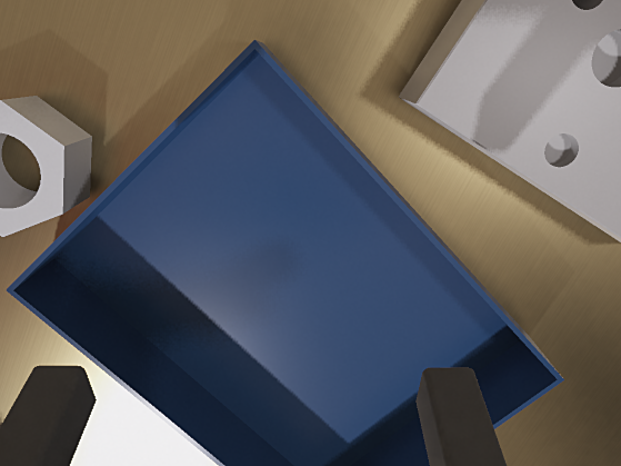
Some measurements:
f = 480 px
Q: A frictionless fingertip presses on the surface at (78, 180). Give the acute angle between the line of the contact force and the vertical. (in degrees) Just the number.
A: 90
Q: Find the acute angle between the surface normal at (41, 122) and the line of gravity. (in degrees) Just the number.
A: 89
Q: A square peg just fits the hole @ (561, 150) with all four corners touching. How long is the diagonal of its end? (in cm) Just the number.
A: 1.0
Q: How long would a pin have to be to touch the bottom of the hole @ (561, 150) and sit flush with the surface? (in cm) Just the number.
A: 0.4
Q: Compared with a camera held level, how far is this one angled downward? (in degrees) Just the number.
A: 70
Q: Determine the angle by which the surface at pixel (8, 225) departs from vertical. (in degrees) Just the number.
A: 90
